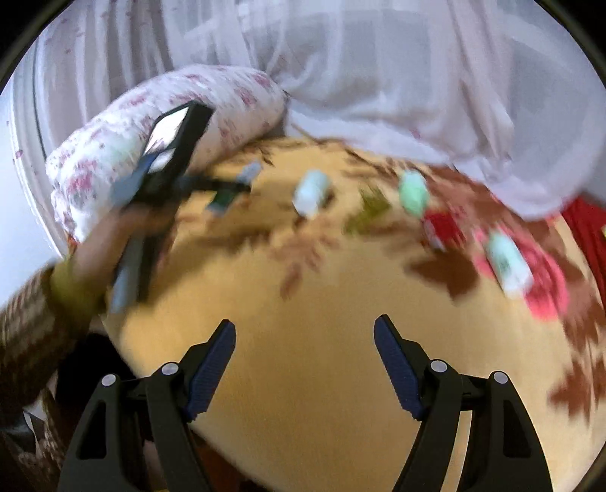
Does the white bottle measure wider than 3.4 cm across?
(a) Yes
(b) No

a

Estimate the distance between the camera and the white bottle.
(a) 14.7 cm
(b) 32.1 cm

b

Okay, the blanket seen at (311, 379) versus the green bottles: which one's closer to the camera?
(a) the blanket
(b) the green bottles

a

